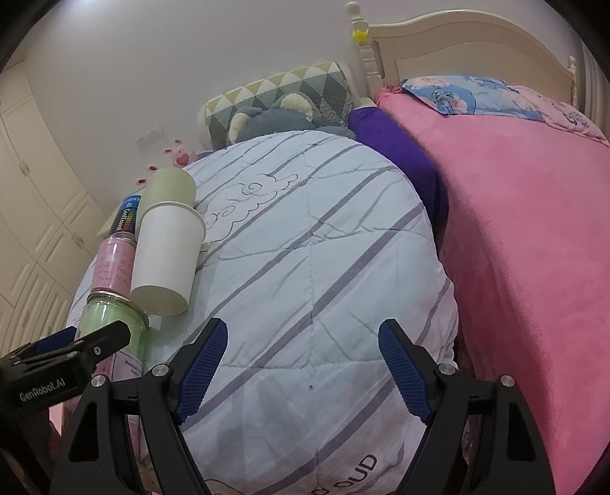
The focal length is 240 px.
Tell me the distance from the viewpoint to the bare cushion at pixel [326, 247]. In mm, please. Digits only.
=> 182
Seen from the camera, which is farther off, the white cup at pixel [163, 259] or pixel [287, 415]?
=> white cup at pixel [163, 259]
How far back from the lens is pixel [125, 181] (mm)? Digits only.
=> 1338
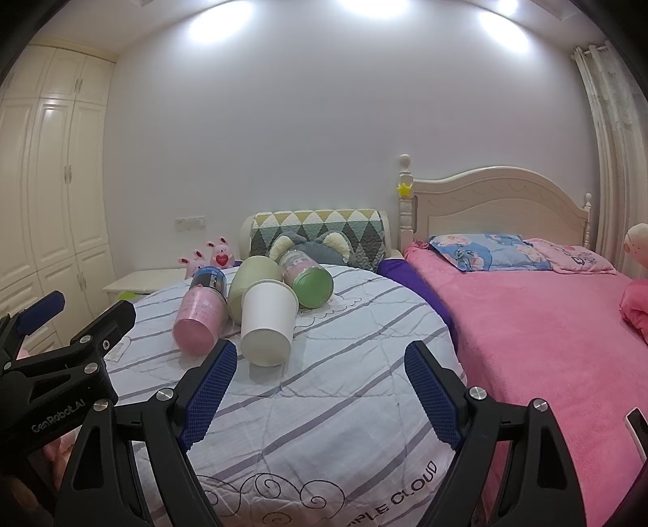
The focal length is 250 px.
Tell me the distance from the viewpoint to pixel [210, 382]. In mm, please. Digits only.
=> 84
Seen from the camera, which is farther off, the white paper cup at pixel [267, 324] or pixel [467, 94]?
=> pixel [467, 94]
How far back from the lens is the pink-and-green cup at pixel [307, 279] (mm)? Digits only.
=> 359
